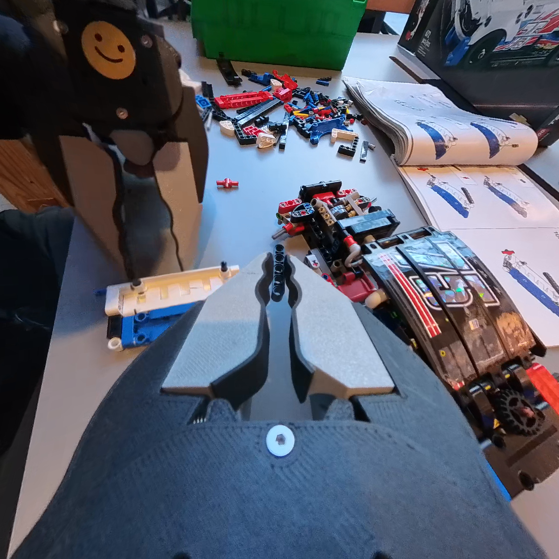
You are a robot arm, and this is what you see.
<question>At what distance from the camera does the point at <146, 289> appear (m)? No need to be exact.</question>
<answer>0.18m.</answer>
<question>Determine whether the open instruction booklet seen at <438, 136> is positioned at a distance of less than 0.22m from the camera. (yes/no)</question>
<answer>No.</answer>
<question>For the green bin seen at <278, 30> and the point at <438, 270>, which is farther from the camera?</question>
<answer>The green bin seen at <278, 30>.</answer>
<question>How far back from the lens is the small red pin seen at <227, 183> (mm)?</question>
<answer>258mm.</answer>
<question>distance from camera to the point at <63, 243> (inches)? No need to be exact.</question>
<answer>12in.</answer>
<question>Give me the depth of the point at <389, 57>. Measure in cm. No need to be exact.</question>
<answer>55cm.</answer>
